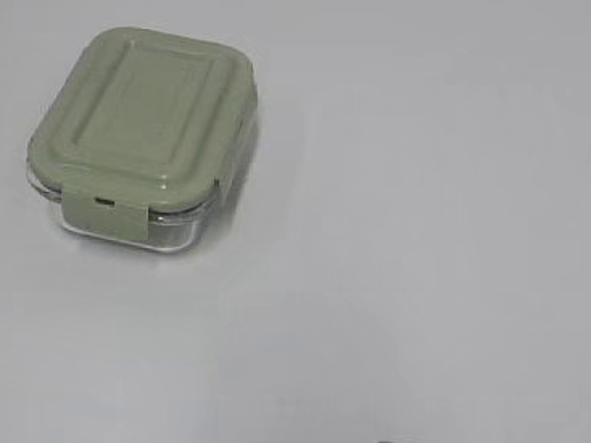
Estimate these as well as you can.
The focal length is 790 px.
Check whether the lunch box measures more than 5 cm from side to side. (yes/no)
Yes
